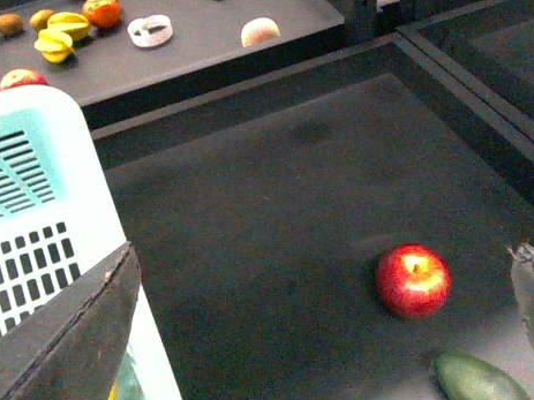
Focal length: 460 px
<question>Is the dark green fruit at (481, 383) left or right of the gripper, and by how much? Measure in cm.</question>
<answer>For the dark green fruit at (481, 383): 18.9 centimetres to the right.</answer>
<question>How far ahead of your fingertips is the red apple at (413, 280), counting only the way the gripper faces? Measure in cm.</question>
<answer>The red apple at (413, 280): 27.9 centimetres.</answer>
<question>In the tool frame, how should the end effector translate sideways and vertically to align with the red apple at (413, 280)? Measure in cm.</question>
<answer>The alignment correction needed for the red apple at (413, 280) in the end effector's frame is 14.3 centimetres to the right and 30.5 centimetres down.</answer>
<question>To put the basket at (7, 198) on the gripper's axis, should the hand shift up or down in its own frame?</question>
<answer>To aim directly at the basket at (7, 198), the end effector must shift, in its own frame, down.</answer>
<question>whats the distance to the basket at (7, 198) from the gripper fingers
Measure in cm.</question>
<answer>38.8 centimetres.</answer>
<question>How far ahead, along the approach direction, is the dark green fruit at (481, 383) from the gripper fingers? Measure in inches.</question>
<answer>7.3 inches along the approach axis.</answer>
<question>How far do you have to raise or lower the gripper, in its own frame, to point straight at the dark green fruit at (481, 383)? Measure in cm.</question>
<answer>For the arm to point straight at the dark green fruit at (481, 383), its up/down shift in the tool frame is 34.3 centimetres down.</answer>
